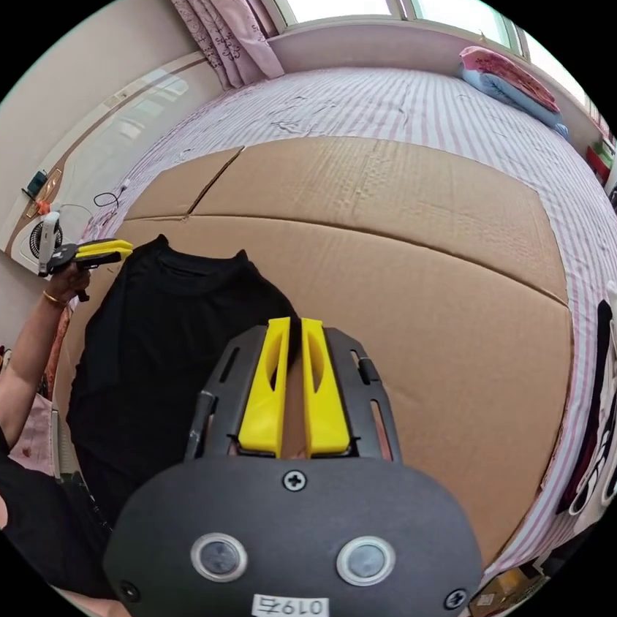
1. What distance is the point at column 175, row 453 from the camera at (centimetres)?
20.6 centimetres.
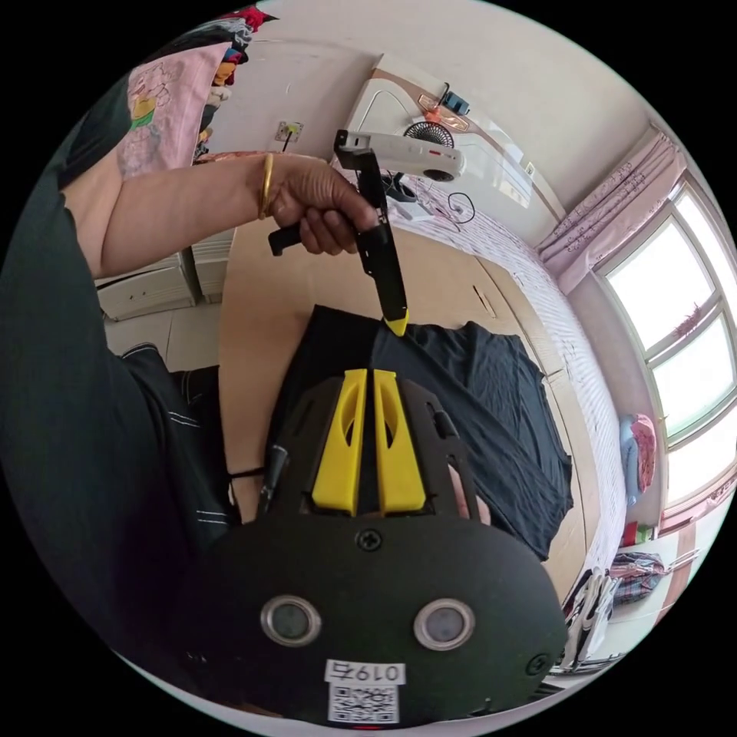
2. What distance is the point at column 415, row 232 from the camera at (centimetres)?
67.1 centimetres.
